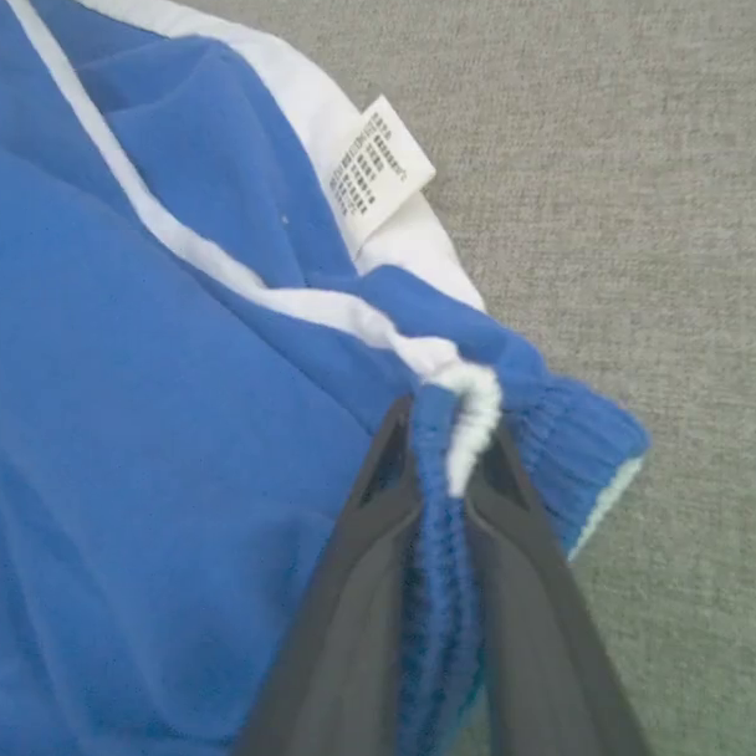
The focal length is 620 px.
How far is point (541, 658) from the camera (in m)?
0.061
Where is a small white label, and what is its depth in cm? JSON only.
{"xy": [383, 170], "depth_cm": 13.4}
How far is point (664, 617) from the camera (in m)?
0.096
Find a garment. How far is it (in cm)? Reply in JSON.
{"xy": [96, 361], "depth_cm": 13.2}
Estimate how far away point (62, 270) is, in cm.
14.0
